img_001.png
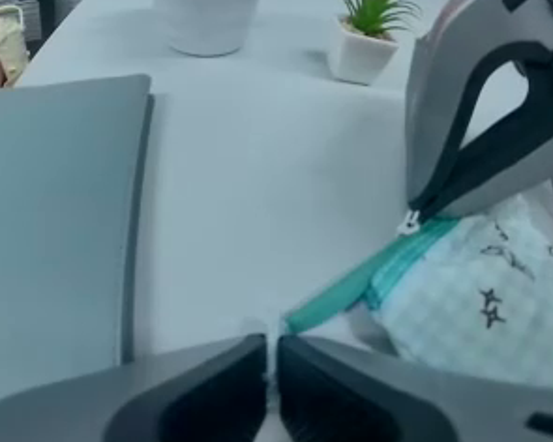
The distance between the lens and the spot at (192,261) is 12.3 cm.
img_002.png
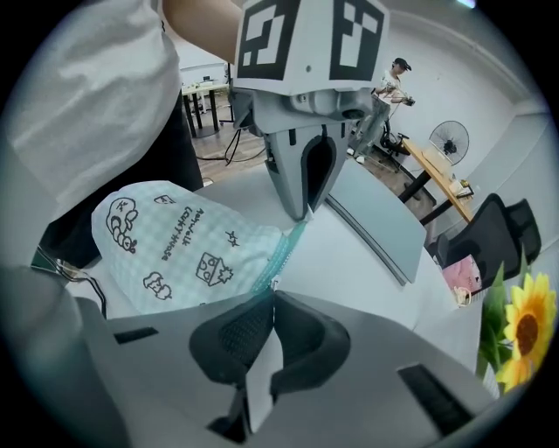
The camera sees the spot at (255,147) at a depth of 164.7 cm.
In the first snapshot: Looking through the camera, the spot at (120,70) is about 18.7 cm away.
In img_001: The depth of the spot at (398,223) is 15.3 cm.
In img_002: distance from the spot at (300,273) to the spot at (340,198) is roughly 12.1 cm
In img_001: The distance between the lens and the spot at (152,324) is 10.7 cm.
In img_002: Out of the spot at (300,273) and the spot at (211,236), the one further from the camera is the spot at (300,273).
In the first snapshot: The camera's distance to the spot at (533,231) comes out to 14.0 cm.
